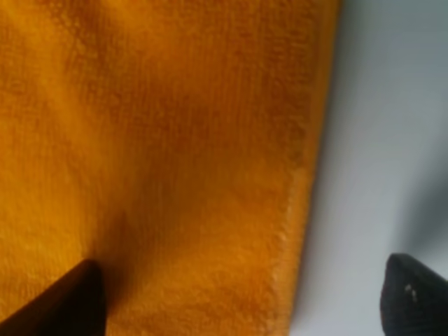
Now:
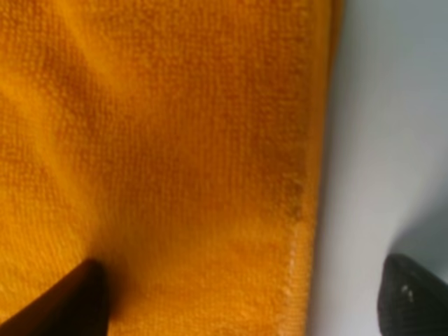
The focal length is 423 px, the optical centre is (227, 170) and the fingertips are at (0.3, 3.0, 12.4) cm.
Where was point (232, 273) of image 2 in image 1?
[231, 219]
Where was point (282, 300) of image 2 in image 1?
[278, 245]
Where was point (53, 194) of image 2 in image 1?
[54, 129]
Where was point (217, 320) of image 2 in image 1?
[214, 263]
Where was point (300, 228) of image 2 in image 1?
[300, 174]
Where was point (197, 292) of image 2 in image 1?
[197, 237]
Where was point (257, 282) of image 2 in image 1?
[254, 228]
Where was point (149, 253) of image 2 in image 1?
[152, 197]
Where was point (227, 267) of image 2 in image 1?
[227, 213]
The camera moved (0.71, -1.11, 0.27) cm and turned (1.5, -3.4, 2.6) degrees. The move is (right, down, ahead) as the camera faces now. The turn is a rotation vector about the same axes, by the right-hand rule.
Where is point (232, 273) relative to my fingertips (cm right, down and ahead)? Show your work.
In image 1: (231, 219)
Lens distortion: small
Corrected for the turn = (231, 219) rotated by (-1.5, 3.4, -2.6) degrees = (259, 230)
Shift in y = 230 − 273 = -43 px
Pixels from centre = 230 − 170 = 60 px
Depth = (focal length × move down − pixels from centre × move ahead) ÷ shift = (423 × (-1.11) − 60 × 0.27) ÷ (-43) = (-469.53 − 16.2) ÷ (-43) = -485.73 ÷ (-43) = 11.3 cm
Right of the camera = (x − centre x) × depth ÷ focal length = (232 − 227) × 11.3 ÷ 423 = 0.1 cm
Down from the camera = (y − centre y) × depth ÷ focal length = (273 − 170) × 11.3 ÷ 423 = 2.8 cm
Offset = (right, down, depth) − fingertips = (0.1, 2.8, 11.3) − (0.3, 3.0, 12.4) = (-0.2, -0.2, -1.1) cm
Would closing now pinch that exact spot? yes
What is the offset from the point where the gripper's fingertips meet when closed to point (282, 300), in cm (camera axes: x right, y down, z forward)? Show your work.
In image 1: (278, 245)
Lens distortion: small
Corrected for the turn = (278, 245) rotated by (-1.5, 3.4, -2.6) degrees = (308, 254)
Shift in y = 254 − 300 = -46 px
Pixels from centre = 254 − 170 = 84 px
Depth = (focal length × move down − pixels from centre × move ahead) ÷ shift = (423 × (-1.11) − 84 × 0.27) ÷ (-46) = (-469.53 − 22.68) ÷ (-46) = -492.21 ÷ (-46) = 10.7 cm
Right of the camera = (x − centre x) × depth ÷ focal length = (282 − 227) × 10.7 ÷ 423 = 1.4 cm
Down from the camera = (y − centre y) × depth ÷ focal length = (300 − 170) × 10.7 ÷ 423 = 3.3 cm
Offset = (right, down, depth) − fingertips = (1.4, 3.3, 10.7) − (0.3, 3.0, 12.4) = (1.1, 0.3, -1.7) cm
Would closing now pinch that exact spot? yes
